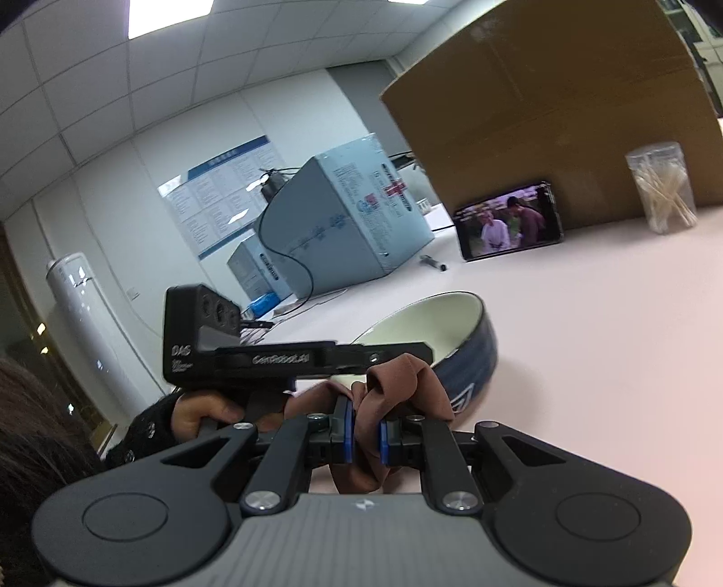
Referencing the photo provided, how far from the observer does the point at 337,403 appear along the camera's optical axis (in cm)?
11.7

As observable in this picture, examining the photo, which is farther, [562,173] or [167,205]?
[167,205]

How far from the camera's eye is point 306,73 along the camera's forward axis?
3.112 meters

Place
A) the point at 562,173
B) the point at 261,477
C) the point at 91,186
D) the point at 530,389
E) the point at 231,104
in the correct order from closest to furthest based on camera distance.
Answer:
the point at 261,477
the point at 530,389
the point at 562,173
the point at 91,186
the point at 231,104

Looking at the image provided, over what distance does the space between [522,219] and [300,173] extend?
0.457 m

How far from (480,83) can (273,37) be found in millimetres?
2979

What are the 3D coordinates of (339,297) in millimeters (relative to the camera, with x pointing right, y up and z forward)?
(-51, 53, 746)

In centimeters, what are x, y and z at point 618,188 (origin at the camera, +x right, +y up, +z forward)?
(28.2, 14.8, 27.2)

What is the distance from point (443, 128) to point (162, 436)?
0.483m

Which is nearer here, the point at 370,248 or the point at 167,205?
the point at 370,248

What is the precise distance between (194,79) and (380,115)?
228.6 centimetres

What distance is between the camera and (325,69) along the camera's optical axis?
3.245 m

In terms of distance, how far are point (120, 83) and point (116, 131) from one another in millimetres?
626

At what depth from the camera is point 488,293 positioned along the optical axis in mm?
345

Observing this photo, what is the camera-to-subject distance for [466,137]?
38.3cm

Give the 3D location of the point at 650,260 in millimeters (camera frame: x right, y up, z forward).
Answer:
(244, 52, 206)

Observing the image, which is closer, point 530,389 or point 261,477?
point 261,477

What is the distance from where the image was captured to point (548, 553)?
0.038 meters

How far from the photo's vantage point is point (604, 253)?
0.265 meters

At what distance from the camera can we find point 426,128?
417 millimetres

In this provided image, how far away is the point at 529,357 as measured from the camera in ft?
0.707

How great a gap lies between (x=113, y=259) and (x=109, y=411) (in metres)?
1.226

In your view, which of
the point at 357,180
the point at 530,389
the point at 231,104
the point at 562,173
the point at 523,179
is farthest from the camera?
the point at 231,104
